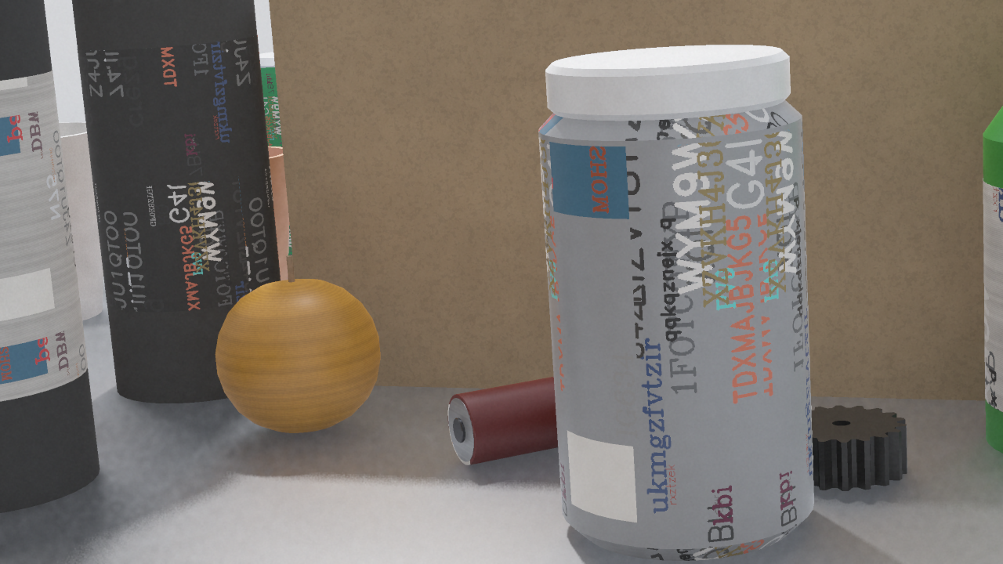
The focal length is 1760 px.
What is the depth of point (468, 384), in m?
0.738
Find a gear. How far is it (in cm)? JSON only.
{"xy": [857, 447], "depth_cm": 58.0}
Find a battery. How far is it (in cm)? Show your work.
Location: (503, 421)
Edges: (498, 387), (510, 455)
Apparent size = √((510 - 498)² + (455 - 387)²) = 69 px
Real size ≈ 2.5 cm
Depth = focal length × real size / apparent size = 1760 × 2.5 / 69 = 63.8 cm
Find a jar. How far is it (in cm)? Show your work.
Location: (678, 298)
Edges: (550, 308), (807, 298)
Apparent size = √((807 - 550)² + (308 - 298)²) = 257 px
Real size ≈ 7.8 cm
Depth = focal length × real size / apparent size = 1760 × 7.8 / 257 = 53.4 cm
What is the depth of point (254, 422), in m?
0.684
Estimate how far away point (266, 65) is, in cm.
99.6
